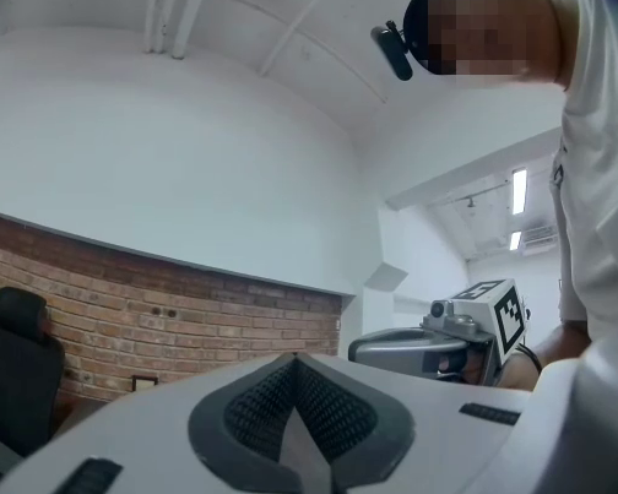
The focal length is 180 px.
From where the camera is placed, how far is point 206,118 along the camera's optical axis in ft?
2.834

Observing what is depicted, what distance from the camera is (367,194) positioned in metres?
1.408

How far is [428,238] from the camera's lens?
2.425 metres

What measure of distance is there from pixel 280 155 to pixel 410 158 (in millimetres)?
996

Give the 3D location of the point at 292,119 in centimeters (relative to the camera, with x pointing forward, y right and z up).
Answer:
(132.8, -11.3, 102.8)

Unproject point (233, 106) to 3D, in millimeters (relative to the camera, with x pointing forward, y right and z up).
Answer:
(1006, -475, 949)

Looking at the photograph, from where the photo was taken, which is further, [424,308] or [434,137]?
[424,308]

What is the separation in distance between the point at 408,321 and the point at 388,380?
198.1 centimetres

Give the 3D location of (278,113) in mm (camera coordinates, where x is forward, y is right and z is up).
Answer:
(1252, -210, 1038)

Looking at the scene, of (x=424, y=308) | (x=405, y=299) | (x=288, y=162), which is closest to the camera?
(x=288, y=162)

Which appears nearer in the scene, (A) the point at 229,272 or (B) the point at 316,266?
(A) the point at 229,272

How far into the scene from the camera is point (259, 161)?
101.1cm

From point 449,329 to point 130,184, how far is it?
3.443 ft

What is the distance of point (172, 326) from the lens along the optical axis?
0.649 meters

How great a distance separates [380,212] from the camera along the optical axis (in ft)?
4.270

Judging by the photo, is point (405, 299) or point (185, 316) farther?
point (405, 299)

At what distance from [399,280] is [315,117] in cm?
160.6

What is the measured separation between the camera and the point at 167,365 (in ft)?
1.905

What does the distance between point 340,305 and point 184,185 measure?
122.2 cm

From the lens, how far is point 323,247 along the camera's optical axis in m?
1.140

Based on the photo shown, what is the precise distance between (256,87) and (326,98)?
709 mm

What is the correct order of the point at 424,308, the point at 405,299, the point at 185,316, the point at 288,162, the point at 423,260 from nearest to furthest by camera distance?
the point at 185,316 < the point at 288,162 < the point at 405,299 < the point at 424,308 < the point at 423,260

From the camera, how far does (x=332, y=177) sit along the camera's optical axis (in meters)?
1.407
